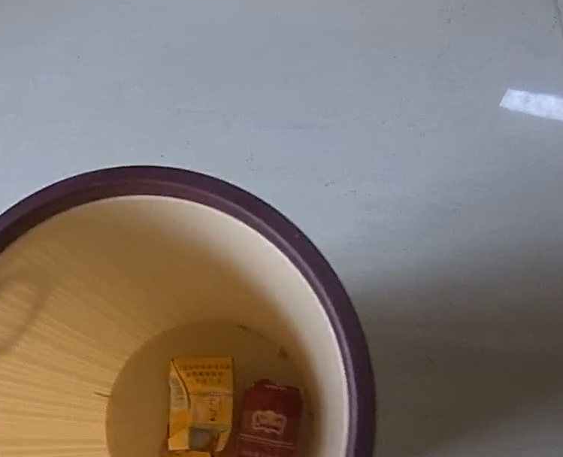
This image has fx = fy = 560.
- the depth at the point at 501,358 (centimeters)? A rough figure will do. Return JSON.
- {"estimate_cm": 47}
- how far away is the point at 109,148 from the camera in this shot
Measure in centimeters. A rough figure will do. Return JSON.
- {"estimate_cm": 57}
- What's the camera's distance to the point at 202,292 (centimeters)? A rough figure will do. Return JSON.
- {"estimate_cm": 42}
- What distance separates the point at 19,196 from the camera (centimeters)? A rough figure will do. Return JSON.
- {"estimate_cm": 56}
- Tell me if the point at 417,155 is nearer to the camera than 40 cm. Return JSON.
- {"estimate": false}
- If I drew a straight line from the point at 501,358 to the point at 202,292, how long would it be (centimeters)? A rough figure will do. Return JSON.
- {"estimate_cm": 27}
